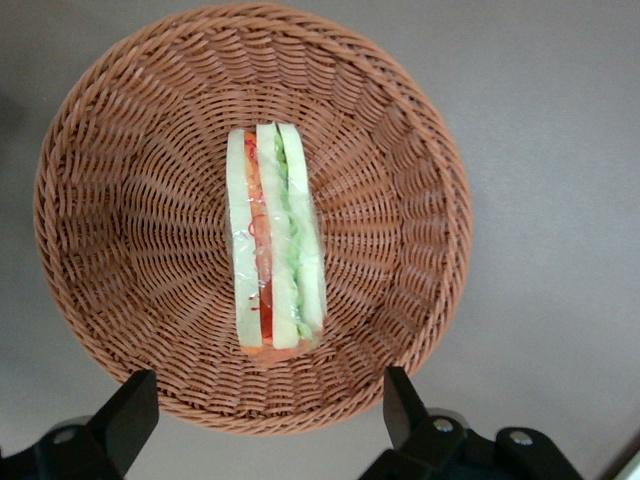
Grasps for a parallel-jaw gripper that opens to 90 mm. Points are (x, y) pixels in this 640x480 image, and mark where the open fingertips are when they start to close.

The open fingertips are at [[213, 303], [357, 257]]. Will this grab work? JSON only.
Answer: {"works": true}

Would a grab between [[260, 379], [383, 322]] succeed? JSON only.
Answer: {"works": false, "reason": "slips"}

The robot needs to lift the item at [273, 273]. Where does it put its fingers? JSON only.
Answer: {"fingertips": [[229, 265], [329, 234]]}

